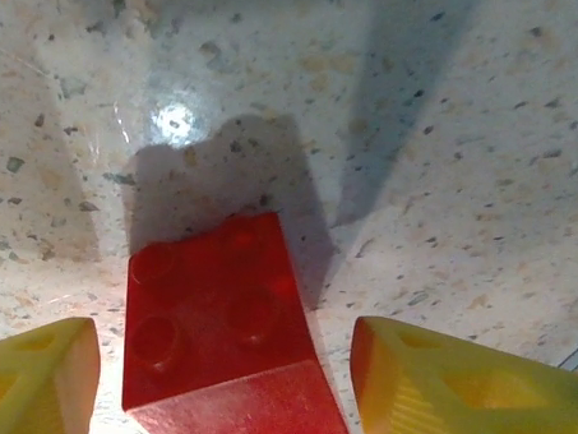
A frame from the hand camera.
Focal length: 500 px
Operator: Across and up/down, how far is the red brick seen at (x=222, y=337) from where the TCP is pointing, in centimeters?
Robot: 0.1 left; 1.0 up
